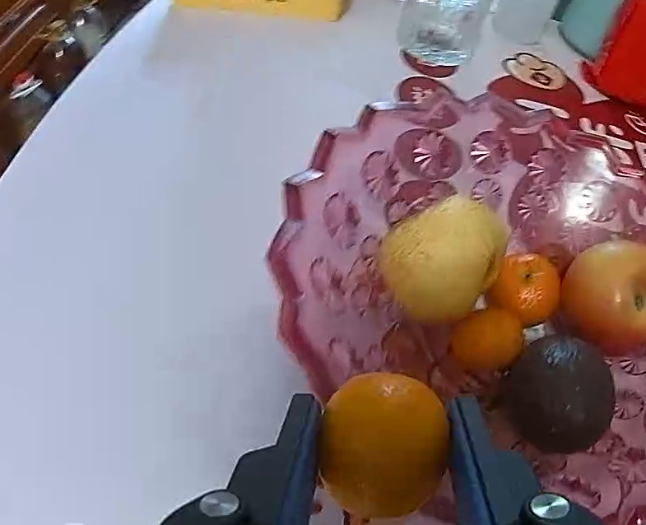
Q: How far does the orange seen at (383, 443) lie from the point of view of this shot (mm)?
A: The depth is 100 mm.
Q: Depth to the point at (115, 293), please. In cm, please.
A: The point at (115, 293) sits about 28.5 cm away.
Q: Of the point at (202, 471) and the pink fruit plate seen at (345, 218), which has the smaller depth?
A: The point at (202, 471) is in front.
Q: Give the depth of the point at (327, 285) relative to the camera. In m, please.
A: The depth is 0.247 m.
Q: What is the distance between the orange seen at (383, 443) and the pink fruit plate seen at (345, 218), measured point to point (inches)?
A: 7.3 in or so.
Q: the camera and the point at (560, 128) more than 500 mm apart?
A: No.
